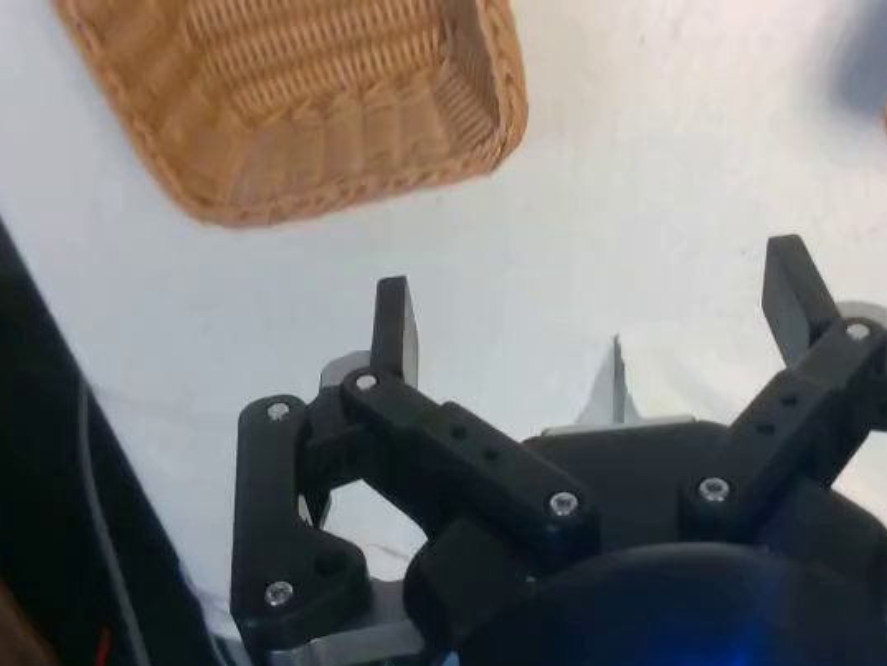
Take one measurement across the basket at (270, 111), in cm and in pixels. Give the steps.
Actual size: about 20.1 cm
Edge pixels: (118, 113), (526, 113)
Apparent size = 526 - 118 = 408 px
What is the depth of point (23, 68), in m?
0.550
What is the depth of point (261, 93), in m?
0.550
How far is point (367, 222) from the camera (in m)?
0.625
